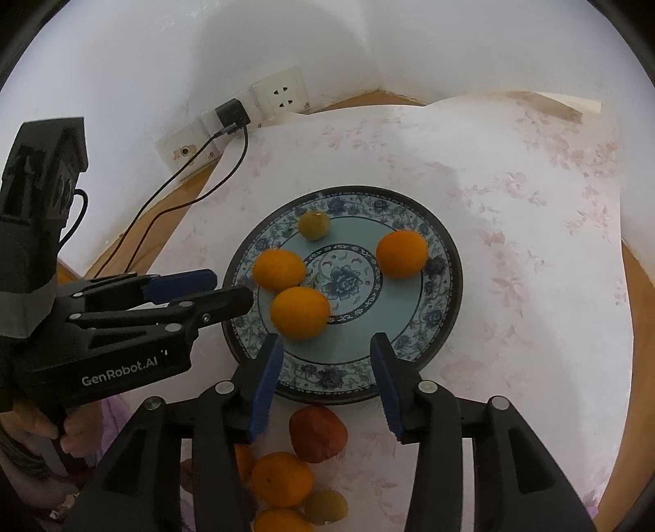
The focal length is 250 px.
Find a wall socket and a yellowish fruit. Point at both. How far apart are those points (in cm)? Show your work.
Wall socket: at (281, 93), depth ≈ 33.7 cm
Yellowish fruit: at (299, 311), depth ≈ 14.7 cm
Gap across the image ≈ 33.2 cm
Depth gap = 33.7 - 14.7 = 19.0 cm
Straight-line distance = sqrt(gap across the image^2 + depth gap^2) = sqrt(33.2^2 + 19.0^2) = 38.3 cm
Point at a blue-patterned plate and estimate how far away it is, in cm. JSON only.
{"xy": [326, 370], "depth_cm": 14.8}
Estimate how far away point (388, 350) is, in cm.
10.4
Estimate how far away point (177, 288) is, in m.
0.154
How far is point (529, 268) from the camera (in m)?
0.151
